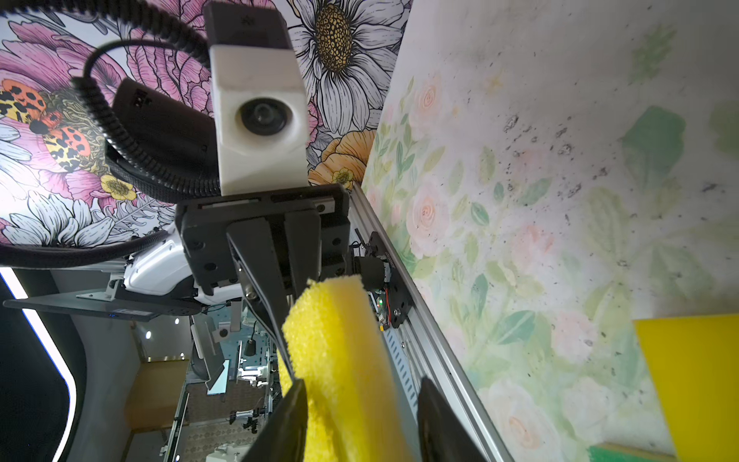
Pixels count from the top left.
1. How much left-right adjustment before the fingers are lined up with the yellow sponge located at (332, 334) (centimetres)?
left: 1.0 centimeters
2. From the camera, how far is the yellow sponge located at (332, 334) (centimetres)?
7.8 centimeters
